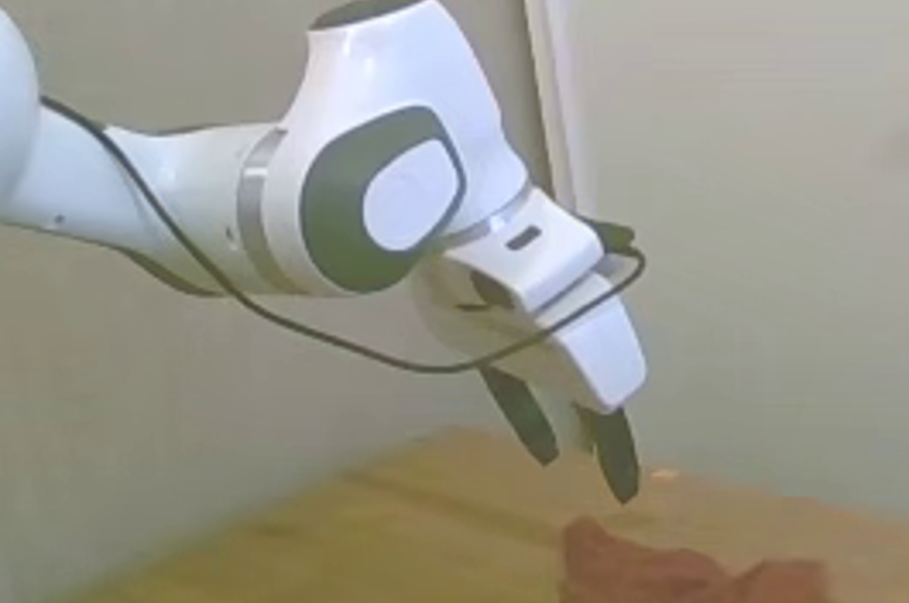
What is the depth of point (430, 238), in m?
0.704
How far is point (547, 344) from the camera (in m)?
0.790
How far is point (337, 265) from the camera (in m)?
0.676
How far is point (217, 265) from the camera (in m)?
0.717
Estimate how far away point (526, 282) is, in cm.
74.3
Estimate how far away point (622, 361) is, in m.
0.776
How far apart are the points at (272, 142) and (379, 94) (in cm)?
6.0
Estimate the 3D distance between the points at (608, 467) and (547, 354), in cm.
9.7
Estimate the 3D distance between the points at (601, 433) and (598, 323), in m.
0.098
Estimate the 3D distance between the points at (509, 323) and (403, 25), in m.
0.197
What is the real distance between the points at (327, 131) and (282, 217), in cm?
4.9
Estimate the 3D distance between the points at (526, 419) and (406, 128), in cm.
28.4
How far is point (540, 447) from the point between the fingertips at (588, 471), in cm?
4.2
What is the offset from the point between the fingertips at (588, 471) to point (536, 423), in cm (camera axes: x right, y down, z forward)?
-3.6, -3.1, 1.5
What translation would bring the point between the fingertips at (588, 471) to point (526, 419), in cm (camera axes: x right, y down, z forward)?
-4.2, -3.4, 0.9
